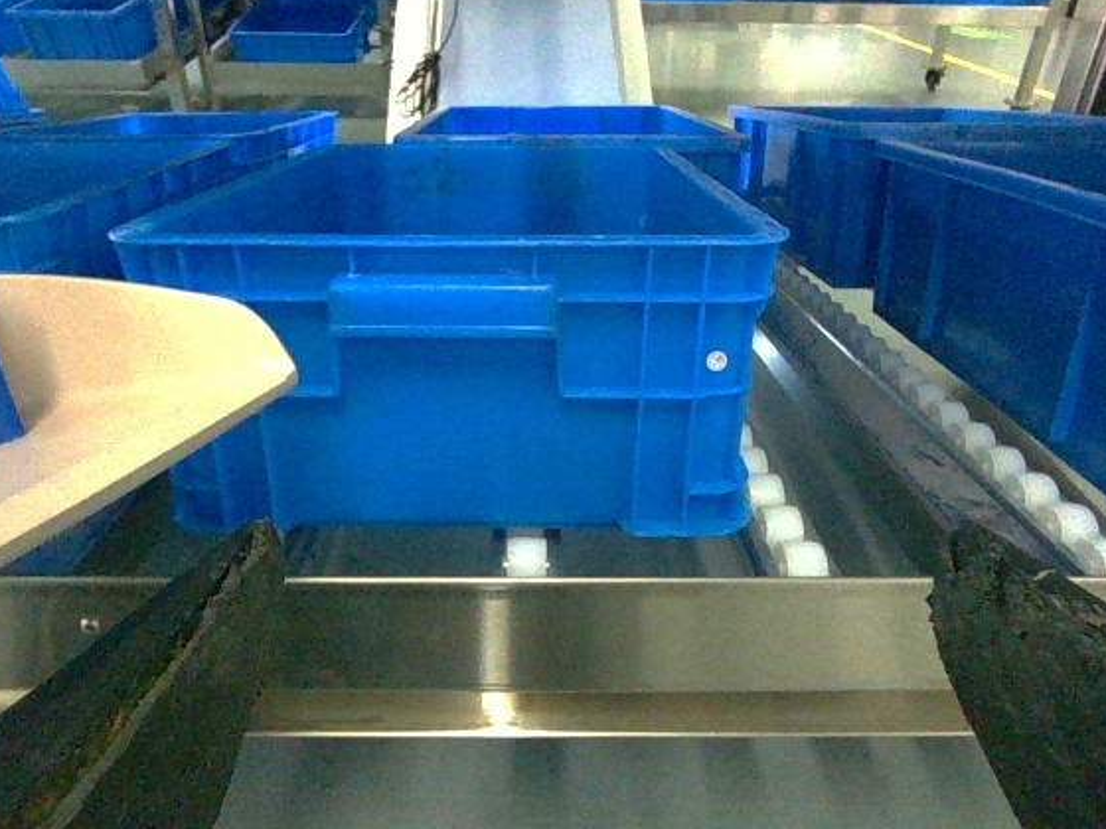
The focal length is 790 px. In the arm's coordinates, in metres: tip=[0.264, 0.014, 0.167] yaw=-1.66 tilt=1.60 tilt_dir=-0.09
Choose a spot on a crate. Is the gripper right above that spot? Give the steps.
Crate: pixel (457, 344)
Going straight down, the gripper lands at: (581, 808)
Offset right in the image ≈ -0.047 m
Offset up in the image ≈ 0.261 m
Image right, in the arm's axes = (cos(yaw), sin(yaw)) = (cos(-1.66), sin(-1.66)) = (-0.089, -0.996)
Image up, in the arm's axes = (-sin(yaw), cos(yaw)) = (0.996, -0.089)
Move = offset right × image right + offset up × image up = -0.047 × (-0.089, -0.996) + 0.261 × (0.996, -0.089) = (0.264, 0.024) m
New position = tip + move = (0.264, 0.014) + (0.264, 0.024) = (0.528, 0.038) m
Length of the move = √(0.264² + 0.024²) = 0.265 m
Lined up (within 0.02 m)? 0.265 ≥ 0.02, so no
